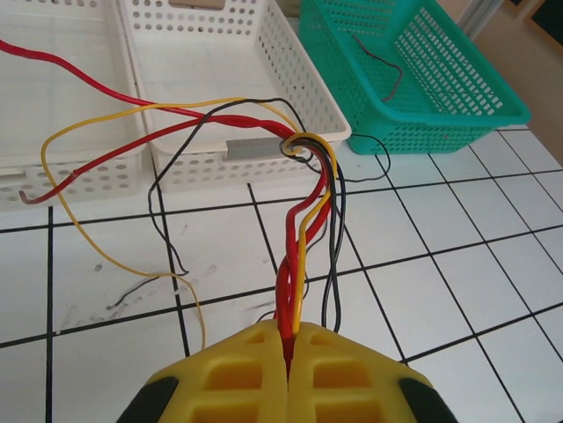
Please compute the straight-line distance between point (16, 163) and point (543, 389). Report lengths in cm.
Point (16, 163) and point (543, 389) sit about 53.5 cm from each other.

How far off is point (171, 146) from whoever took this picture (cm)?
Along the camera's viewing axis, point (171, 146) is 30.1 cm out.

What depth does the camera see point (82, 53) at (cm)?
From the viewpoint of this photo, point (82, 53) is 44.0 cm away.

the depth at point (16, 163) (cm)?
The range from the camera to point (16, 163) is 25.5 cm.

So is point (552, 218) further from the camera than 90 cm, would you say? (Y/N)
N

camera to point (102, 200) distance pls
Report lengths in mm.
Point (102, 200) sits 344 mm from the camera.

